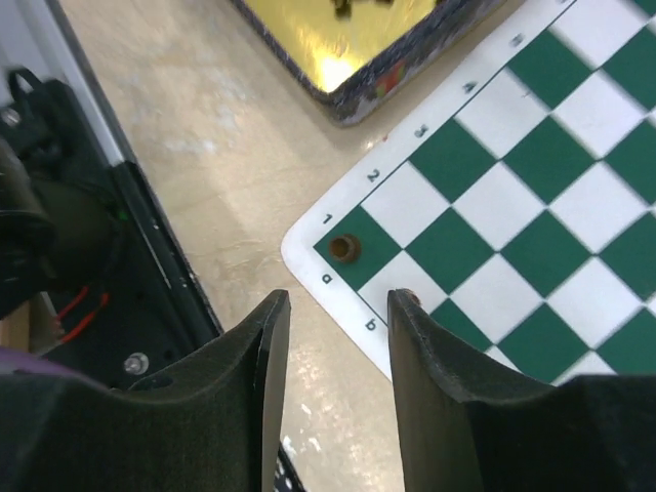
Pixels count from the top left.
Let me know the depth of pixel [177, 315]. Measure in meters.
0.269
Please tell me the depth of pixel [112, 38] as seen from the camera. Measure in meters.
0.293
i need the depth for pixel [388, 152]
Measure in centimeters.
26.0
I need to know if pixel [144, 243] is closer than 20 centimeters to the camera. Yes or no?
no
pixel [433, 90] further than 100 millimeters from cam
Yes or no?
yes
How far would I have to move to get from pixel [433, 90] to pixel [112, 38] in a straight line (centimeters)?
20.9
